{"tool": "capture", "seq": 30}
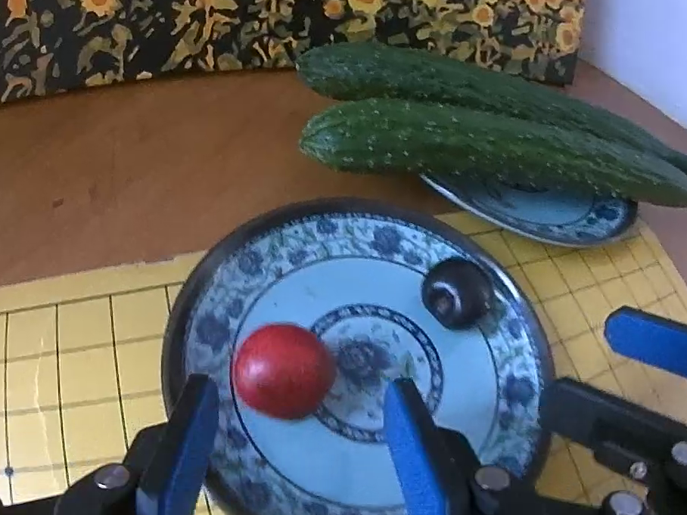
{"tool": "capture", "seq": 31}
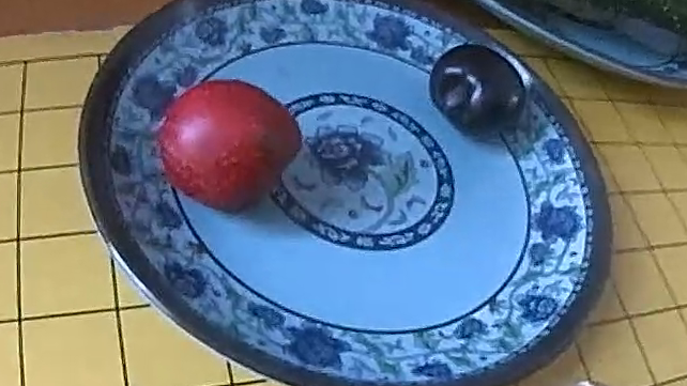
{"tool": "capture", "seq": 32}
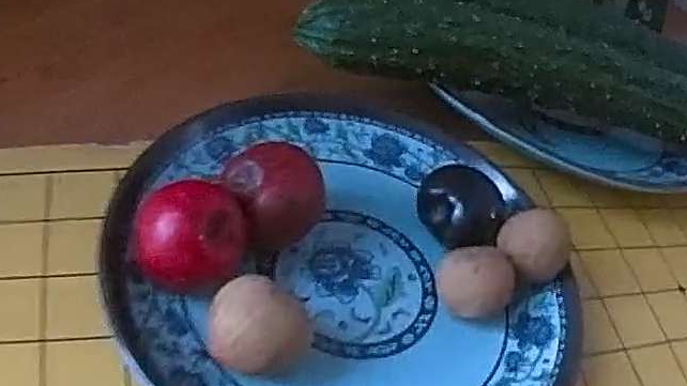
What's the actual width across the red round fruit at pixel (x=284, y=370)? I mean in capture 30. about 3.2cm
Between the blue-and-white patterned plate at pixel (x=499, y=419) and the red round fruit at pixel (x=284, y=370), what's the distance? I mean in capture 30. about 8.9cm
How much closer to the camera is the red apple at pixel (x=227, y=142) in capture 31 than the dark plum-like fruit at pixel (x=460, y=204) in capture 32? 5.9cm
